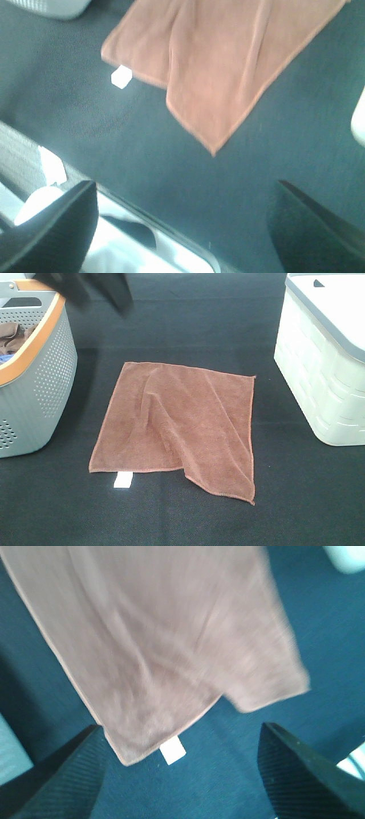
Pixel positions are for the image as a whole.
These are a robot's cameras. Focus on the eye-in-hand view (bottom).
**What's the z-distance of the towel at (159, 642) from the camera? I need it in inches.**
around 16.4 inches

**Is the tag at (172, 750)'s width under 0.6 inches?**
no

**depth of the tag at (172, 750)
I need it in inches.**
around 16.1 inches

**The tag at (172, 750) to the towel at (159, 642), how far? I need it in inches.**
around 6.3 inches

